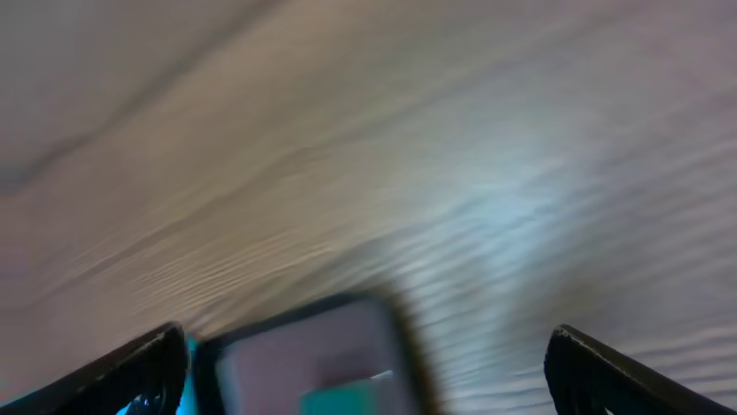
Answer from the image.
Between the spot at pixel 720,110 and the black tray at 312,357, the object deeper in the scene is the black tray at 312,357.
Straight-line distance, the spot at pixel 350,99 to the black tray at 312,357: 21.5 cm.
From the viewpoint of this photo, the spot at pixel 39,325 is 45.0 cm away.
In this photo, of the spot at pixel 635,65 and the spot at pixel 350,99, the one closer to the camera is the spot at pixel 635,65.
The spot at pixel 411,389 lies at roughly 26.7 cm from the camera.
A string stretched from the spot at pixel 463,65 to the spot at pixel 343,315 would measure 21.3 cm.
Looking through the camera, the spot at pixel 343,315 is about 29.3 cm away.
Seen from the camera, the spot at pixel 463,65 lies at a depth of 28.2 cm.
